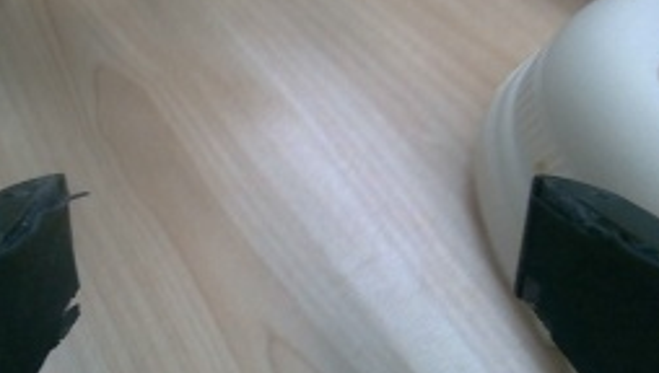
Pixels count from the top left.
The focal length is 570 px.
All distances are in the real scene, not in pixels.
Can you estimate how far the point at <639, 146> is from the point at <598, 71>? About 2.0cm, straight-line.
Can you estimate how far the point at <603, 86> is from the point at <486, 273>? About 6.6cm, straight-line.
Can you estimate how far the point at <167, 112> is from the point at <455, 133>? About 10.3cm, straight-line.
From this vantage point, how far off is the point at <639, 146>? Somewhere near 12.2cm.
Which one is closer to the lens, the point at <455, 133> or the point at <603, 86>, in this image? The point at <603, 86>, I think.
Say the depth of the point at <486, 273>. I'd estimate 17.4cm.
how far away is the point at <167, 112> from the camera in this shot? Somewhere near 20.4cm.
